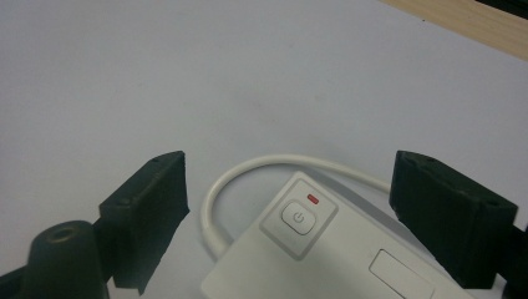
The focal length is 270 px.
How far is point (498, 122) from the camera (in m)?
0.201
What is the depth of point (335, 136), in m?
0.201
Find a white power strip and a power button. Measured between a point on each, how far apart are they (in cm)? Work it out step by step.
White power strip: at (314, 252), depth ≈ 14.0 cm
Power button: at (298, 217), depth ≈ 14.7 cm
Difference in the image plane ≈ 1.8 cm
Depth difference = 14.7 − 14.0 = 0.7 cm
Distance = √(difference in the image plane² + depth difference²) = √(1.8² + 0.7²) = 1.9 cm
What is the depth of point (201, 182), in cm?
18.8
